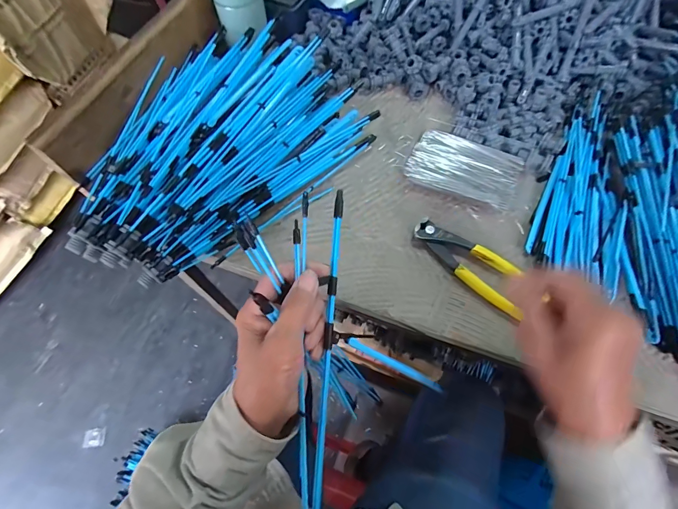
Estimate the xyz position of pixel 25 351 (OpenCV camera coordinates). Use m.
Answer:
(-0.981, 0.303, 1.082)

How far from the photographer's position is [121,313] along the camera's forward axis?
1138 millimetres

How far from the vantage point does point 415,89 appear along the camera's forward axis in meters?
0.483

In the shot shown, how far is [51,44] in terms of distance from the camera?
110.4cm

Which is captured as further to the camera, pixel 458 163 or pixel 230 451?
pixel 458 163

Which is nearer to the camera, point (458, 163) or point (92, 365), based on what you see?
point (458, 163)

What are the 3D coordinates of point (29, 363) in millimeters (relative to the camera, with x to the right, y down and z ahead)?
(-959, 337, 1072)

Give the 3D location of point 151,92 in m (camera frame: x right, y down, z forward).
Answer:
(-0.217, -0.188, 0.400)

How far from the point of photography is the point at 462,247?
1.222 ft

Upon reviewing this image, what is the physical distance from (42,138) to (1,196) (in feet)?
3.538

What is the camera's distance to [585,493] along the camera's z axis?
0.746ft

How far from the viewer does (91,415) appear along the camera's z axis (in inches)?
39.32

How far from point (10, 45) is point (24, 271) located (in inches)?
27.40

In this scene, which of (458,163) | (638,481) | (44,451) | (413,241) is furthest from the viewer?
(44,451)

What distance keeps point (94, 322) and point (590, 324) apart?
1331 mm

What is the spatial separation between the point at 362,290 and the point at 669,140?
0.369m

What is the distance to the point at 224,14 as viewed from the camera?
1.517 ft

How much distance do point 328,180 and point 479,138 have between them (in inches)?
7.70

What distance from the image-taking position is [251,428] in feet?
0.774

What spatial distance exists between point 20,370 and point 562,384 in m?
1.428

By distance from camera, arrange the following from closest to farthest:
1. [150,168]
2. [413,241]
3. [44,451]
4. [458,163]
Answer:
[150,168]
[413,241]
[458,163]
[44,451]

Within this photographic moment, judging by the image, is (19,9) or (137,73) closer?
(137,73)

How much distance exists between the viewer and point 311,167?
410 mm
